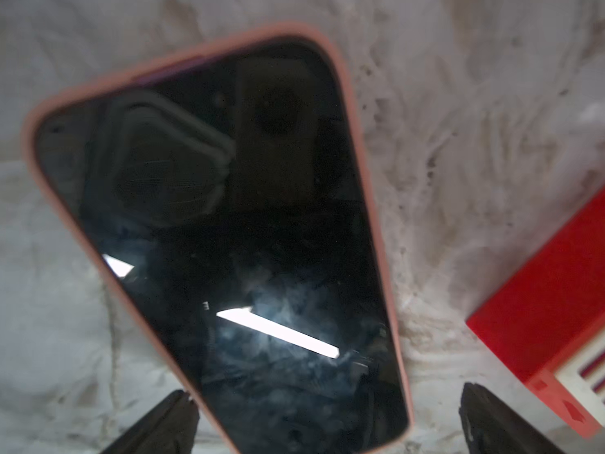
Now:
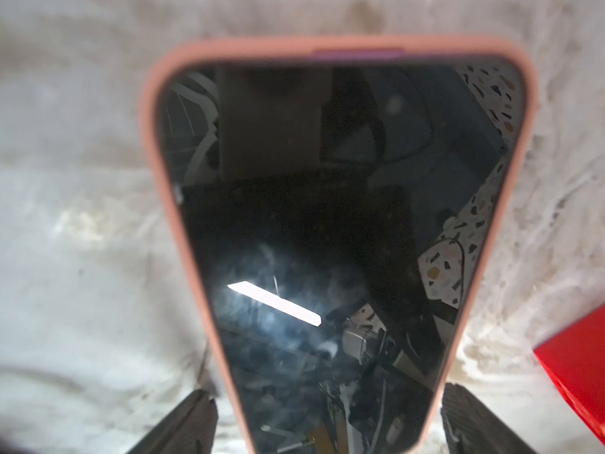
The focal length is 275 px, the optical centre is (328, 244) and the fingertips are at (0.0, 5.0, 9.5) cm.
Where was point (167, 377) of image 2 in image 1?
[80, 376]
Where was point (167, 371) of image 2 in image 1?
[79, 369]
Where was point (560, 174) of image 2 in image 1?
[417, 133]
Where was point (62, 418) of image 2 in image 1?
out of view
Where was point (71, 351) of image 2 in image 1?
out of view
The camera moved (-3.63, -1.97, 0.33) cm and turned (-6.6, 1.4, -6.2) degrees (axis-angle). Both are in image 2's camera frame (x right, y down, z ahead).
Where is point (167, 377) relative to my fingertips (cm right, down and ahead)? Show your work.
Match in image 1: (80, 376)
Lens distortion: small
Without the rotation = (80, 376) rotated by (6.6, -1.4, 6.2) degrees = (67, 315)
Disparity in x = 67 − 167 = -100 px
Pixels from centre = 67 − 328 = -261 px
Depth = (focal length × move right − pixels from centre × move ahead) / disparity = (275 × (-3.63) − (-261) × 0.33) / (-100) = (-998.25 − (-86.13)) / (-100) = -912.12 / (-100) = 9.1 cm
Right of the camera ≈ -5.3 cm
Down from the camera ≈ 4.1 cm
From the fingertips = (right, down, depth) − fingertips = (-5.3, 4.1, 9.1) − (0.0, 5.0, 9.5) = (-5.3, -0.9, -0.4) cm
Between the fingers? no
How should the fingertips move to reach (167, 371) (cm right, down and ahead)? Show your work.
Match in image 1: (79, 369)
Lens distortion: small
Without the rotation = (79, 369) rotated by (6.6, -1.4, 6.2) degrees = (66, 308)
Disparity in x = 66 − 167 = -101 px
Pixels from centre = 66 − 328 = -262 px
Depth = (focal length × move right − pixels from centre × move ahead) / disparity = (275 × (-3.63) − (-262) × 0.33) / (-101) = (-998.25 − (-86.46)) / (-101) = -911.79 / (-101) = 9.0 cm
Right of the camera ≈ -5.3 cm
Down from the camera ≈ 3.9 cm
From the fingertips = (right, down, depth) − fingertips = (-5.3, 3.9, 9.0) − (0.0, 5.0, 9.5) = (-5.3, -1.1, -0.5) cm
Between the fingers? no
